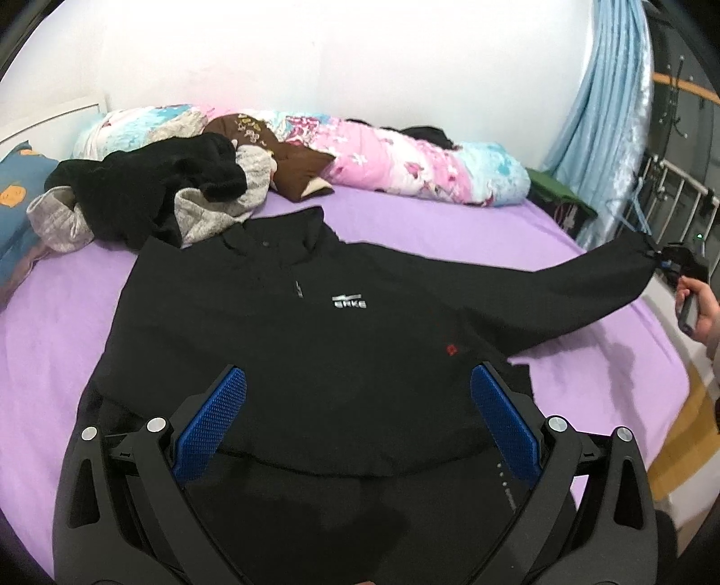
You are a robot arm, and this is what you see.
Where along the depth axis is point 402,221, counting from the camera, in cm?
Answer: Roughly 71.1 centimetres from the viewpoint.
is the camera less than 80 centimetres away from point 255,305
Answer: Yep.
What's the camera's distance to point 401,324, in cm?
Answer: 37.6 centimetres from the camera.
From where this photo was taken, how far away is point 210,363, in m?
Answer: The depth is 0.262 metres.
